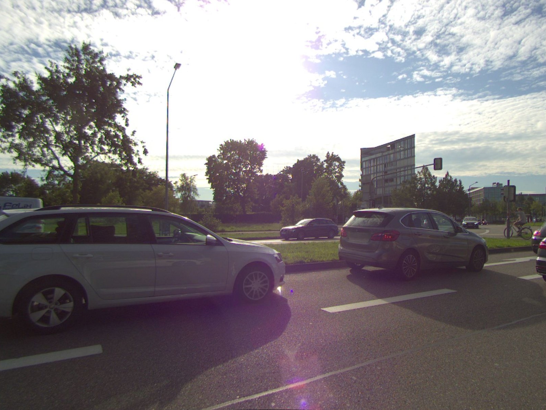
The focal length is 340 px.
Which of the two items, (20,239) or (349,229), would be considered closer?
(20,239)

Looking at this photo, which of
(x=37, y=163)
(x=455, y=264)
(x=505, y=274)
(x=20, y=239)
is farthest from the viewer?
(x=37, y=163)

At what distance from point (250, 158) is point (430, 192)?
41407 millimetres

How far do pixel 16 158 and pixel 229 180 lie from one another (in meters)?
60.2

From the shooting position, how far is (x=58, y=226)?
4.15 m

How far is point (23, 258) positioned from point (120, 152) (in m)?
18.1

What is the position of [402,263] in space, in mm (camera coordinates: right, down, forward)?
(2829, 1218, 7253)

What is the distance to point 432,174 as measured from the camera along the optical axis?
78.5 m

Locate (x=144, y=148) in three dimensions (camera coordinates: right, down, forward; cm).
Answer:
(-863, -367, 2277)

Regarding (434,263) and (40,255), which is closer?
(40,255)

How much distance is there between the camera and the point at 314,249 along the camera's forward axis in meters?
10.2

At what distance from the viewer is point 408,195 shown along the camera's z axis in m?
73.6

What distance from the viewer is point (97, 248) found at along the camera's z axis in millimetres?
4221

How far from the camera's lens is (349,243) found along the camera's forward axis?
7947mm

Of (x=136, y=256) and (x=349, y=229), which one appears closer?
(x=136, y=256)

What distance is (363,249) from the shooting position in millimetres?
7356

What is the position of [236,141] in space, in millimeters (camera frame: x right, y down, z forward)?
(-8572, -14483, 80126)

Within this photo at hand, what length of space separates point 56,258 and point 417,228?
670 centimetres

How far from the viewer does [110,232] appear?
4.83 metres

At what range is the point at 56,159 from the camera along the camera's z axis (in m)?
19.2

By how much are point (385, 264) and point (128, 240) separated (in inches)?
205

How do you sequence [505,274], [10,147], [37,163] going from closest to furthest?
[505,274] → [10,147] → [37,163]

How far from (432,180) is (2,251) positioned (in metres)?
86.4
